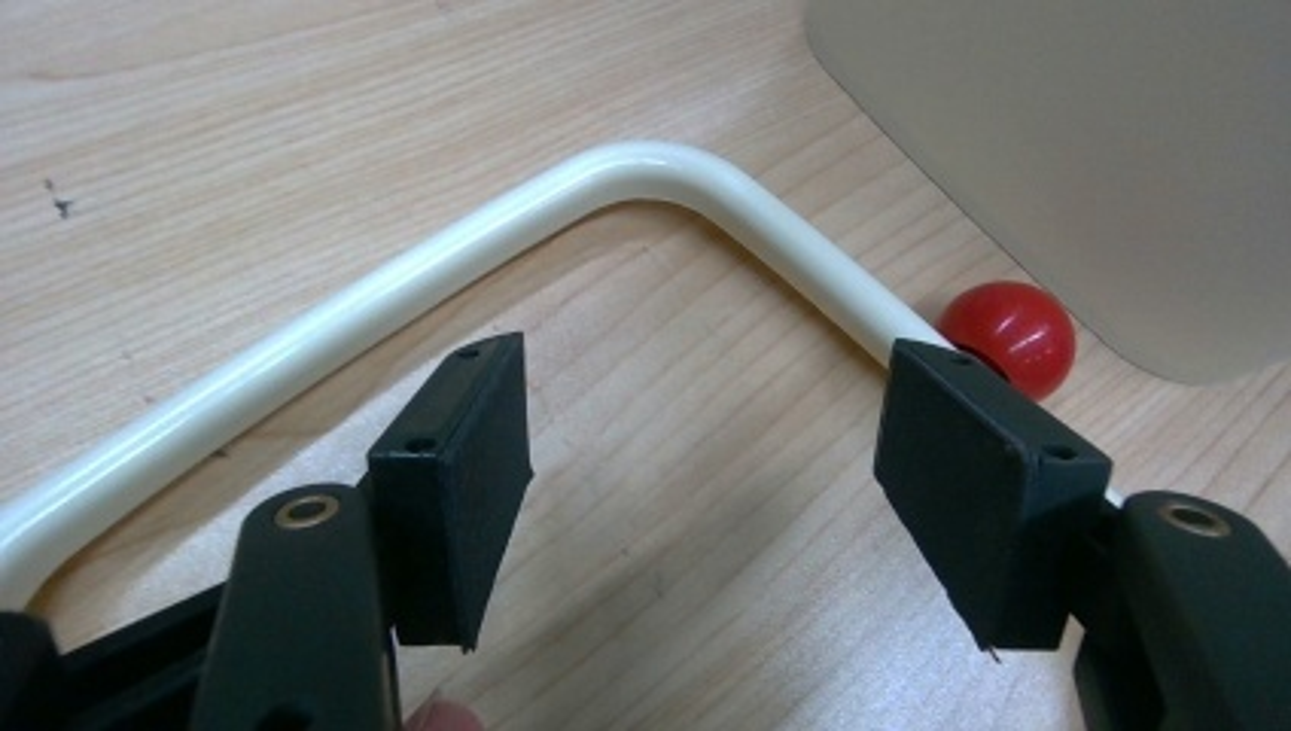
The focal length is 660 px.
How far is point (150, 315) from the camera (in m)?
0.127
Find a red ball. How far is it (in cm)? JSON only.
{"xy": [1006, 324], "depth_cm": 12.2}
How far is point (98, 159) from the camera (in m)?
0.140
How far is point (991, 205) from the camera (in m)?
0.153
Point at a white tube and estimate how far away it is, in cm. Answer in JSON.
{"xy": [65, 510], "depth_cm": 10.1}
